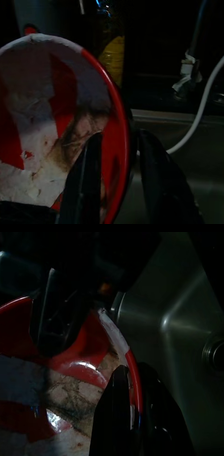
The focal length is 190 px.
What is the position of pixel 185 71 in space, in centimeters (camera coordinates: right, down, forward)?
(17.9, -9.8, 46.2)

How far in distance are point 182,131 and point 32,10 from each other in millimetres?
442

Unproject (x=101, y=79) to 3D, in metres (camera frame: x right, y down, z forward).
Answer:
(-0.007, -0.021, 0.119)

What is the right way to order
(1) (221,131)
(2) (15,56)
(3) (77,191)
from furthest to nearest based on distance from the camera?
(1) (221,131) → (2) (15,56) → (3) (77,191)

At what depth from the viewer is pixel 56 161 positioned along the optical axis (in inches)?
6.98

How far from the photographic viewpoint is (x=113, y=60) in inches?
18.92

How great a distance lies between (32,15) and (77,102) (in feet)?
1.051

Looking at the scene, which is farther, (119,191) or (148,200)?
(119,191)

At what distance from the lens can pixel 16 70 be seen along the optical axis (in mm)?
155

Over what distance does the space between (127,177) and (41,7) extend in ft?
1.319

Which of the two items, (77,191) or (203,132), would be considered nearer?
(77,191)

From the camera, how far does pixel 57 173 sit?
0.176 m

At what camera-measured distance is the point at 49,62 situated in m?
0.149

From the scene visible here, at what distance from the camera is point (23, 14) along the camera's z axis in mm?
388

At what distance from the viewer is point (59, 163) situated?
176 millimetres

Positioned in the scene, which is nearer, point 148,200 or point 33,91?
point 148,200

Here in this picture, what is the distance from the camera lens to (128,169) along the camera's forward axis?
0.100 m

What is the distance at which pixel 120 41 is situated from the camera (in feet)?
1.507

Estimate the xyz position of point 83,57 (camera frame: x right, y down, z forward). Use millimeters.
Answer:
(-18, -33, 114)

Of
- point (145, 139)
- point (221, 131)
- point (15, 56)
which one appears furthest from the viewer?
point (221, 131)

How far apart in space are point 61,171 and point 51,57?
10.3 cm

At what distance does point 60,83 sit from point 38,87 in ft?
0.085

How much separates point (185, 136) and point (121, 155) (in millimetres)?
404
